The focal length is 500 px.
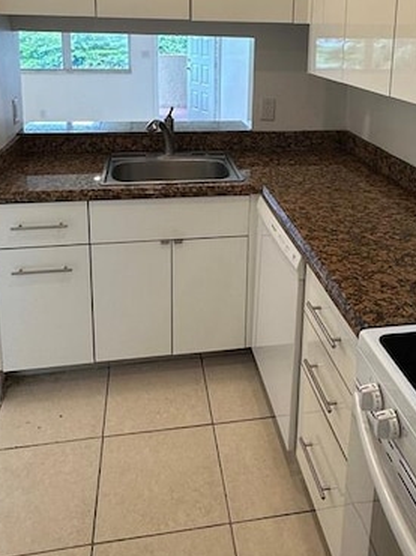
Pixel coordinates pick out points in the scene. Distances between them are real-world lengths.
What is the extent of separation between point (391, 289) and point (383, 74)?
2.31 ft

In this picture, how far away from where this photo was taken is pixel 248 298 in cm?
236

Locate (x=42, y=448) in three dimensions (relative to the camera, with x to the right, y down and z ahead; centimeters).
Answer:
(-62, 59, 221)

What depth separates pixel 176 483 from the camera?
81.0 inches

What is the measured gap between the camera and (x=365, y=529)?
124 cm

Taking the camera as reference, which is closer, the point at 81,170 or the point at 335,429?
the point at 335,429

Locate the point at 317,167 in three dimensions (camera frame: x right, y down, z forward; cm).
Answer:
(53, -54, 233)

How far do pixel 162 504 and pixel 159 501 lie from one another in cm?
2

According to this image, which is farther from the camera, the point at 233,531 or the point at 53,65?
the point at 53,65

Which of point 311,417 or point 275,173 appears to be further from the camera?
point 275,173

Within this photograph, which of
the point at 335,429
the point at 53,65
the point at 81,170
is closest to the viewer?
the point at 335,429

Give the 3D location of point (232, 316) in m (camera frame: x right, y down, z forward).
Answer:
(0.12, 0.14, 2.40)

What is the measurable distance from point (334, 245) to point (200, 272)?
2.77 feet

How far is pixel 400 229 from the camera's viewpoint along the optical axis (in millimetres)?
1673

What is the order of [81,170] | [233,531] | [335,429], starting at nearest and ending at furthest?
[335,429], [233,531], [81,170]

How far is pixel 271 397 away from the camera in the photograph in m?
2.21

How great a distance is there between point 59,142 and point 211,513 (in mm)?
1694

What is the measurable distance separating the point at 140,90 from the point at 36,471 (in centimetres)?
331

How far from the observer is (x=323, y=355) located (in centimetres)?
153

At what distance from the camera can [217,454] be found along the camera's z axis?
2161 mm

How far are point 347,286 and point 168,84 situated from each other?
3.39 meters

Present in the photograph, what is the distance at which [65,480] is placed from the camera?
2089mm

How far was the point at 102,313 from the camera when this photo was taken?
2309 millimetres
